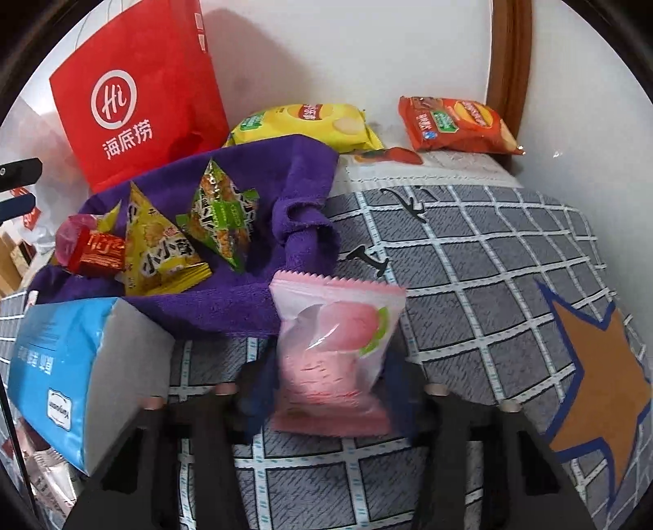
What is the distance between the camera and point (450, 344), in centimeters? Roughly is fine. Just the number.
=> 12
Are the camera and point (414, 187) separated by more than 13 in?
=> No
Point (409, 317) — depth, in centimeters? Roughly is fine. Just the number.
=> 13
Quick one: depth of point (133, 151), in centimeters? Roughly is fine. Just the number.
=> 22
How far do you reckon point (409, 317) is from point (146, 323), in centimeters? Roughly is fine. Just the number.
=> 14
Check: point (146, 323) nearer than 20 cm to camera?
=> Yes
